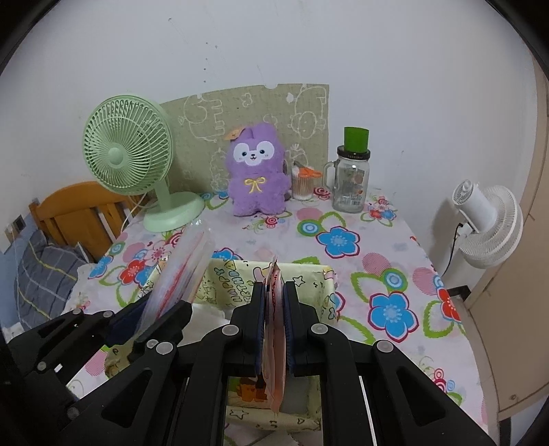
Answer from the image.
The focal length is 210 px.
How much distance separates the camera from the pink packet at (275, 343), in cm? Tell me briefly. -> The pink packet at (275, 343) lies at roughly 10.6 cm from the camera.
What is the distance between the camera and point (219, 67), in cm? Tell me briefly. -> Point (219, 67) is at a depth of 37.6 cm.
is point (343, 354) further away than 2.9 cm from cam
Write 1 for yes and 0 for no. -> 1
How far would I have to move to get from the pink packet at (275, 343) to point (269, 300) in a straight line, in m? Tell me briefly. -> The Euclidean distance from the pink packet at (275, 343) to point (269, 300) measures 0.025 m.
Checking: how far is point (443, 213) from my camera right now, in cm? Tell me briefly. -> Relative to the camera, point (443, 213) sits at a depth of 58.9 cm.
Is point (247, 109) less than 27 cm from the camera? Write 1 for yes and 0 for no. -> 0
